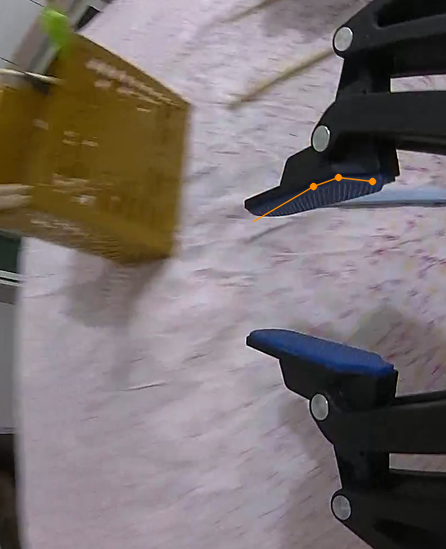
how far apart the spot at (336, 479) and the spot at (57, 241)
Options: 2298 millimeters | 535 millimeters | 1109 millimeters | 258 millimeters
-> 258 millimeters
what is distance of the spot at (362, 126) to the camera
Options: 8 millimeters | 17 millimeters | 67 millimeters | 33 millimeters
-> 67 millimeters
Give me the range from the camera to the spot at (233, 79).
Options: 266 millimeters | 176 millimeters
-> 266 millimeters
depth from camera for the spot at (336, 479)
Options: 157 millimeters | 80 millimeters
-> 157 millimeters
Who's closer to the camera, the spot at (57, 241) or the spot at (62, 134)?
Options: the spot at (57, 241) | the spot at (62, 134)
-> the spot at (62, 134)
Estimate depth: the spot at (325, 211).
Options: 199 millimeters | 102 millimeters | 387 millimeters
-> 199 millimeters
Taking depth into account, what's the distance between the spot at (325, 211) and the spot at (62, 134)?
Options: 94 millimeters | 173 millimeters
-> 173 millimeters
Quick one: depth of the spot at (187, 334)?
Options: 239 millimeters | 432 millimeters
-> 239 millimeters
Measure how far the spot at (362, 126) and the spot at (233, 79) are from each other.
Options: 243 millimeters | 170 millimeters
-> 243 millimeters
